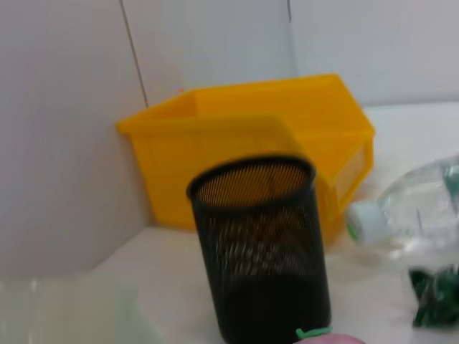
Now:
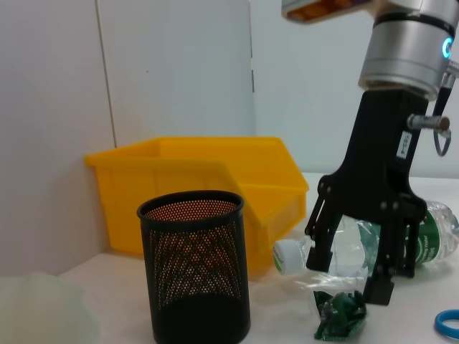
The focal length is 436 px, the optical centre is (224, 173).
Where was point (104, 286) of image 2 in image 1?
[155, 266]
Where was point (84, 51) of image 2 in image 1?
out of view
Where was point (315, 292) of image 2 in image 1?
[409, 270]
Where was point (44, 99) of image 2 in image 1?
[62, 63]
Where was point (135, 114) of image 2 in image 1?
[165, 67]
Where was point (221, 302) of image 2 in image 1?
[298, 291]
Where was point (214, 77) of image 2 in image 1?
[247, 13]
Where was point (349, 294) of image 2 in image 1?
[451, 271]
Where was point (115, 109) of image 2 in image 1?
[143, 64]
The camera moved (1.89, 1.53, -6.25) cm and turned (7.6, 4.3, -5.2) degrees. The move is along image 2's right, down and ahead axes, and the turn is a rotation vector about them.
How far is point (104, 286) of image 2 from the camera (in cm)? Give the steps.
In image 1: (155, 266)
Lens distortion: small
Corrected for the turn = (155, 266) rotated by (-7.6, -4.3, 5.2) degrees = (106, 322)
Shift in y = 322 - 286 = 36 px
Pixels from centre = 322 - 173 = 149 px
Depth = (focal length * move down - pixels from centre * move ahead) / shift = (436 * 1.53 - 149 * (-6.25)) / 36 = (667.08 - (-931.25)) / 36 = 1598.33 / 36 = 44.4 cm
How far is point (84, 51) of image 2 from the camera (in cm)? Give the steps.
In image 1: out of view, so can't triangulate
Depth: about 48.8 cm
